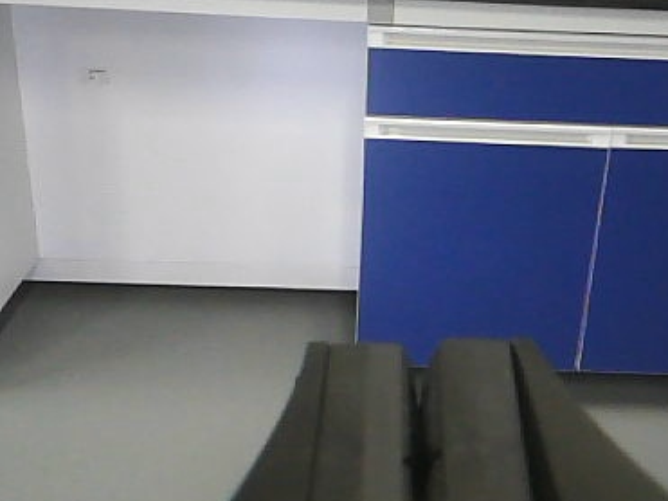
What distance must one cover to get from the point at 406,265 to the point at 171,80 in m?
0.61

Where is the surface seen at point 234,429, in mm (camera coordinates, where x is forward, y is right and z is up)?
(1559, -163, -300)

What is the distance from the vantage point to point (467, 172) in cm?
139.5

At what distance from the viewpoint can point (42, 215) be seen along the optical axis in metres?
1.88

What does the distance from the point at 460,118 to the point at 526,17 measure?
185 millimetres

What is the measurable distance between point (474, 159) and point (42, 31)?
87.0cm

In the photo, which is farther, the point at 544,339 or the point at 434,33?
the point at 544,339

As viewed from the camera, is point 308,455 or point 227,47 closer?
point 308,455

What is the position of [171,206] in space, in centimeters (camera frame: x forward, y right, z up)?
(184.9, -32.7, 9.1)

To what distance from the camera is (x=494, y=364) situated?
11.1 centimetres

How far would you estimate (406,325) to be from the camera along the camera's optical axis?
1.53 m

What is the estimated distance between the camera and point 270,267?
190.2 centimetres

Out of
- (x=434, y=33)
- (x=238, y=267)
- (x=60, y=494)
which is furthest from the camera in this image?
(x=238, y=267)

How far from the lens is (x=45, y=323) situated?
1860 millimetres

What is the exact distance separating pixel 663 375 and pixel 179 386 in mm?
896

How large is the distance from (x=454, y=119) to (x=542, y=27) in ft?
0.64

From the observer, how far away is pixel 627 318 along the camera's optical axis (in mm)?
1487

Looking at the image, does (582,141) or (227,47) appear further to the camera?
(227,47)

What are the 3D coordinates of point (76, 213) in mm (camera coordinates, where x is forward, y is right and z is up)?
(1871, -519, 78)

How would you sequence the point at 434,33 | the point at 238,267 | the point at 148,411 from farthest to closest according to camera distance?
the point at 238,267 > the point at 148,411 > the point at 434,33

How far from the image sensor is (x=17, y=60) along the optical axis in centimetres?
172.5

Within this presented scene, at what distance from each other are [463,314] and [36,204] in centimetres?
91.3

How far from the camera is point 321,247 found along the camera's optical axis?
187.1 cm
